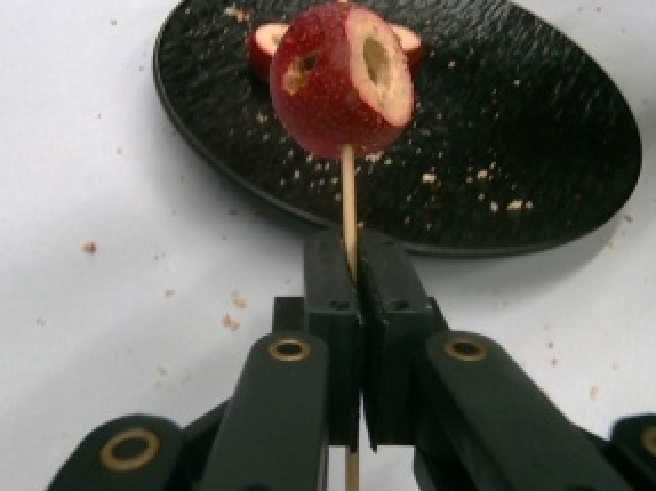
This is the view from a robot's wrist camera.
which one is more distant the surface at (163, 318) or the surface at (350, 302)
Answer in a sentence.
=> As for the surface at (163, 318) and the surface at (350, 302), the farther away is the surface at (163, 318).
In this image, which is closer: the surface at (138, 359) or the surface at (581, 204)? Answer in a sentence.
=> In this photo, of the surface at (138, 359) and the surface at (581, 204), the one closer to the camera is the surface at (138, 359).
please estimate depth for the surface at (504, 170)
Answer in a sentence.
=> The surface at (504, 170) has a depth from the camera of 20.3 centimetres.
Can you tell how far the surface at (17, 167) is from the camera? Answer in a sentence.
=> The camera is separated from the surface at (17, 167) by 17.6 centimetres.
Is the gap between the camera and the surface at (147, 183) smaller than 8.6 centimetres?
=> No.
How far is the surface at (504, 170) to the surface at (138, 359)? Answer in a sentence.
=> As the crow flies, the surface at (504, 170) to the surface at (138, 359) is 15.4 centimetres.
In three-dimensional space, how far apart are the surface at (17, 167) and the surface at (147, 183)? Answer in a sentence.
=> The distance from the surface at (17, 167) to the surface at (147, 183) is 4.8 centimetres.
